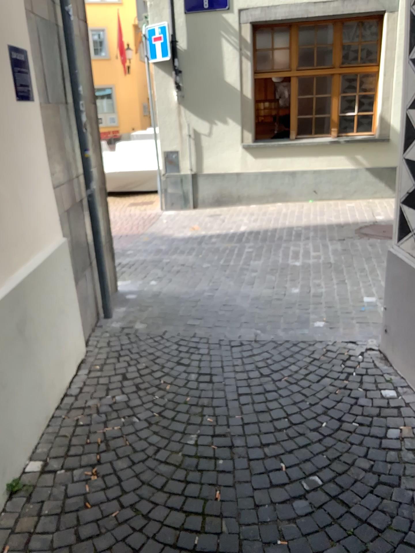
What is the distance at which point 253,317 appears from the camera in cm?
396

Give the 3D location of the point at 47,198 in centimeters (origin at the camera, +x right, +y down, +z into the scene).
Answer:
(-98, -44, 288)

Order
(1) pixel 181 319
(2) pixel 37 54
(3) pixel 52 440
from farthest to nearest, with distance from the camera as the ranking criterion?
(1) pixel 181 319 → (2) pixel 37 54 → (3) pixel 52 440

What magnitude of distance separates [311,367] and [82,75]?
2657mm

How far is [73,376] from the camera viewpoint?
3082mm

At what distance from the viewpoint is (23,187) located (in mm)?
2514

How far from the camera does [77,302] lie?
342 centimetres

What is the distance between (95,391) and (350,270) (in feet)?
10.1

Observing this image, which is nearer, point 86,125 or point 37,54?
point 37,54

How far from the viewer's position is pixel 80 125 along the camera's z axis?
3512mm

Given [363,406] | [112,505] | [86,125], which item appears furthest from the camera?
[86,125]

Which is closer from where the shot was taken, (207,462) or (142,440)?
(207,462)

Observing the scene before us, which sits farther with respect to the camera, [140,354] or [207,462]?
[140,354]

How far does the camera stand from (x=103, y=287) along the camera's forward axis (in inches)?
166

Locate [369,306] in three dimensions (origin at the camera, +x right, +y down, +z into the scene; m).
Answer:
(1.40, 0.31, 4.01)

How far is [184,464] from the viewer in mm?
2242

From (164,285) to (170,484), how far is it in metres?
2.85

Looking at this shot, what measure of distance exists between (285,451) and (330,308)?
6.28 feet

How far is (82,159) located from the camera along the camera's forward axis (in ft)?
12.0

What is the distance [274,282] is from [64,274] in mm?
2344

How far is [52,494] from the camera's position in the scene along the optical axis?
2051mm

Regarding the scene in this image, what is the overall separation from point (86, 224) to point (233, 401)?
1896 millimetres

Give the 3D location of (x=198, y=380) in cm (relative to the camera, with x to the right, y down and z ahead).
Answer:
(-5, 71, 302)
